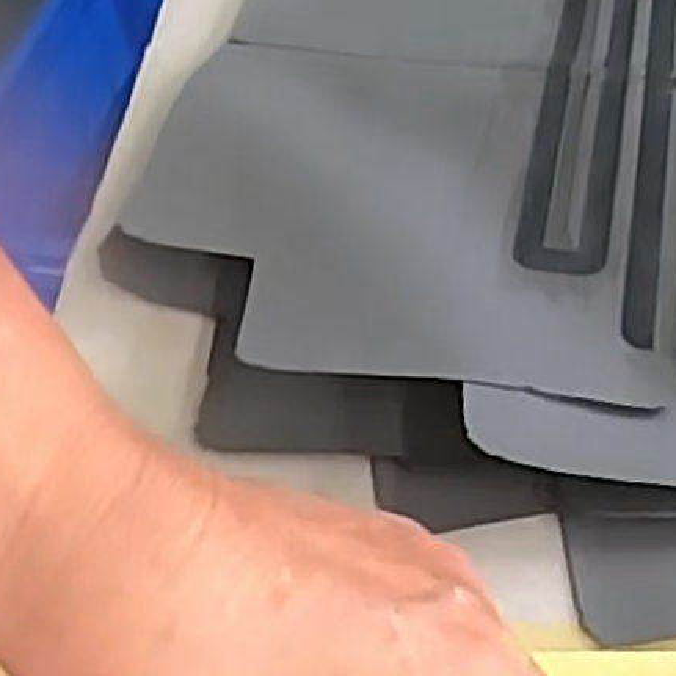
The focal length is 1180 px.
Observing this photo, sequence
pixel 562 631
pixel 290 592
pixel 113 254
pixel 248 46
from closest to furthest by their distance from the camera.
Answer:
pixel 290 592, pixel 562 631, pixel 113 254, pixel 248 46

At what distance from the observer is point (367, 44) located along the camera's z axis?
43.0cm

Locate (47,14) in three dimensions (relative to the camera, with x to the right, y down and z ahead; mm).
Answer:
(-330, -371, 1375)

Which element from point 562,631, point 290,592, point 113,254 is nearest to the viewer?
point 290,592

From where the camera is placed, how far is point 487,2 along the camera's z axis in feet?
1.420

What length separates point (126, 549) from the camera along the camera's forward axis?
20.4 centimetres

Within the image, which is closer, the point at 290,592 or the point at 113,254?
the point at 290,592

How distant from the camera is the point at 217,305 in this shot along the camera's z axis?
0.362 meters

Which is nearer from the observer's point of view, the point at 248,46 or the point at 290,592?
the point at 290,592

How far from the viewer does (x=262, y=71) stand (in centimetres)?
42.2

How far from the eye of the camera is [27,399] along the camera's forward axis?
208 millimetres

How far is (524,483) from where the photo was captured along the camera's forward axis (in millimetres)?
318

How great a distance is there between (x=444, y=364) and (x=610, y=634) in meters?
0.080

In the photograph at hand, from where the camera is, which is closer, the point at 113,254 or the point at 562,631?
the point at 562,631

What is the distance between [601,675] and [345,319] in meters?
0.114

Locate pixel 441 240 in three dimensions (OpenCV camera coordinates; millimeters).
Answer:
(31, -30, 358)

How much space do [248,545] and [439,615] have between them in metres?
0.039

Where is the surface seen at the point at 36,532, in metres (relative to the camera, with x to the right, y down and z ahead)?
(-0.047, 0.030, 0.204)

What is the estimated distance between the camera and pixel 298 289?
1.128ft

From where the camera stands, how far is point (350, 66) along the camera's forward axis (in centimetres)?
41.9

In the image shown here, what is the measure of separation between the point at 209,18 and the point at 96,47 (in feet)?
3.171

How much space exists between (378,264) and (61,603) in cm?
17.0

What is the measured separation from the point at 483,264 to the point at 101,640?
0.185 meters
